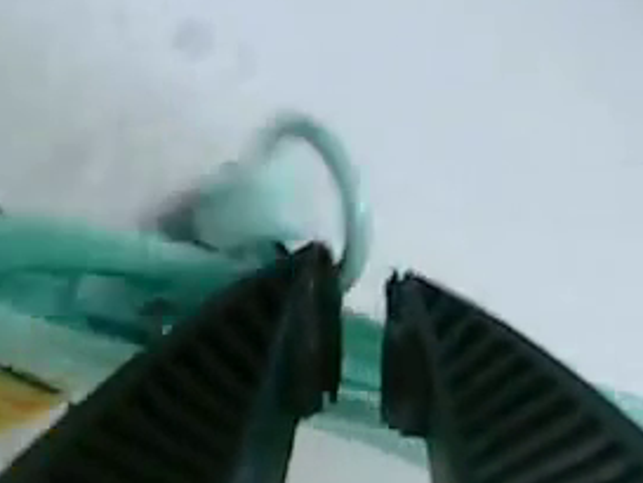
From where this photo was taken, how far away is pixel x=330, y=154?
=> 36.7 centimetres
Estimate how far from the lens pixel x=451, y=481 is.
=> 10.2 centimetres
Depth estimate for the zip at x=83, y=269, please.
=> 15.3 centimetres
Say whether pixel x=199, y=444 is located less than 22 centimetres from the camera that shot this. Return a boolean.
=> True
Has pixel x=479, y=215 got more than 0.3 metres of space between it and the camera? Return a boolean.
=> True
